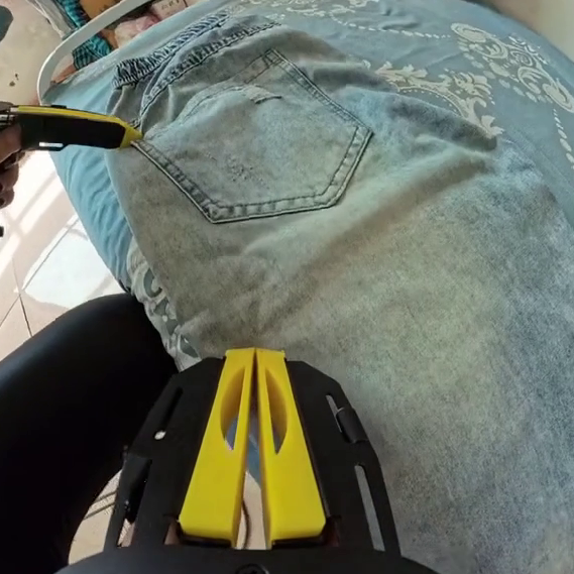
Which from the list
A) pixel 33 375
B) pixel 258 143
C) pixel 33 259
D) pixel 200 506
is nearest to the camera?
pixel 200 506

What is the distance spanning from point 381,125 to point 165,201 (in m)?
0.19

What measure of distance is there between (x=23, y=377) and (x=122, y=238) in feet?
0.48

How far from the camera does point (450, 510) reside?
11.4 cm

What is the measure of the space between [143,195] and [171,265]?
74 millimetres

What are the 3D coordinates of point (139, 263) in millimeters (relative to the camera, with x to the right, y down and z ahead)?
(-113, -23, 205)

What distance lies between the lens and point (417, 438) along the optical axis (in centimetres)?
13.4

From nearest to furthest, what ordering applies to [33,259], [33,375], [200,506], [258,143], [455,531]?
[200,506], [455,531], [33,375], [258,143], [33,259]

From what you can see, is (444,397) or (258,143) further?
(258,143)

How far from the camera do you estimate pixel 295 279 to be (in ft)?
0.60

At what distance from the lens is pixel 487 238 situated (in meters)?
0.18

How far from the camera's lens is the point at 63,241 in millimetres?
1054

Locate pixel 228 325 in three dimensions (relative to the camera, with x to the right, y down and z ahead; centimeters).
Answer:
(-3.5, 2.2, 16.8)

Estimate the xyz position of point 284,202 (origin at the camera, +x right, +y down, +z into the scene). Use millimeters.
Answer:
(-1, -63, 211)

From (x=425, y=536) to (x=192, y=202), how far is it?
277mm

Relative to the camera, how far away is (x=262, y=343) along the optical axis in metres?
0.16

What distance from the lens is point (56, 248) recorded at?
1046 mm

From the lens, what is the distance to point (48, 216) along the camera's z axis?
1.15 meters

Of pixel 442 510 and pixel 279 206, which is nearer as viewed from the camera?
pixel 442 510

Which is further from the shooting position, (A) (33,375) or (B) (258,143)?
(B) (258,143)

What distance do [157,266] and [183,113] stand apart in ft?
0.55

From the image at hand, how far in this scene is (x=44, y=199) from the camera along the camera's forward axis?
1.21 metres

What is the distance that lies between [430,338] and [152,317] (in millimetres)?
190
